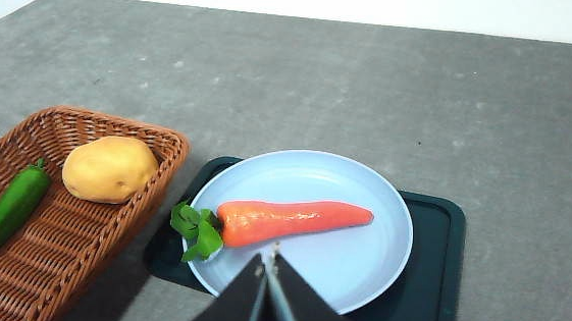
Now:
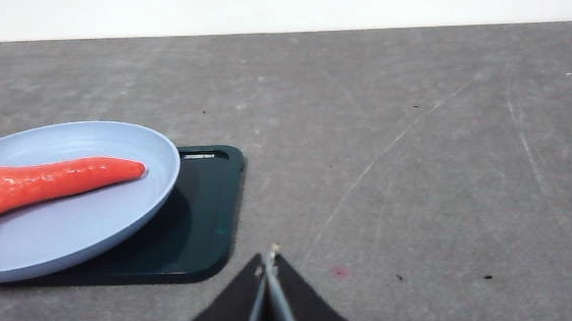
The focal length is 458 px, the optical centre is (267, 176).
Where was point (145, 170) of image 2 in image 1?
[373, 219]
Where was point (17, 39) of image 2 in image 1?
[235, 8]
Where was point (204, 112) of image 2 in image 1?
[420, 144]
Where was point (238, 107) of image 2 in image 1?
[455, 143]
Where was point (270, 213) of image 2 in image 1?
[491, 295]
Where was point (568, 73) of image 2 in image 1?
out of view
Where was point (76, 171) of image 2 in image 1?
[321, 214]
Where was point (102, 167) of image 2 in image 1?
[341, 213]
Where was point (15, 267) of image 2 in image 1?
hidden
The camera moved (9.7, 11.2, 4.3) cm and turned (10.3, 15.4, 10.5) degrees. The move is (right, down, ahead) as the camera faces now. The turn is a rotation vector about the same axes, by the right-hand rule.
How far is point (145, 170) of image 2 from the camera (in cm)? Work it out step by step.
In image 1: (373, 219)
Lens distortion: small
Corrected for the turn = (373, 219) rotated by (-10.3, -15.4, -10.5) degrees = (263, 293)
Shift in y = 293 - 170 = 123 px
Pixels from centre = 293 - 176 = 117 px
Depth = (focal length * move down - pixels from centre * move ahead) / shift = (458 * 11.2 - 117 * 4.3) / 123 = (5129.6 - 503.1) / 123 = 4626.5 / 123 = 37.6 cm
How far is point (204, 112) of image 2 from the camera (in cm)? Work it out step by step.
In image 1: (420, 144)
Lens distortion: small
Corrected for the turn = (420, 144) rotated by (-10.3, -15.4, -10.5) degrees = (291, 211)
Shift in y = 211 - 112 = 99 px
Pixels from centre = 211 - 176 = 35 px
Depth = (focal length * move down - pixels from centre * move ahead) / shift = (458 * 11.2 - 35 * 4.3) / 99 = (5129.6 - 150.5) / 99 = 4979.1 / 99 = 50.3 cm
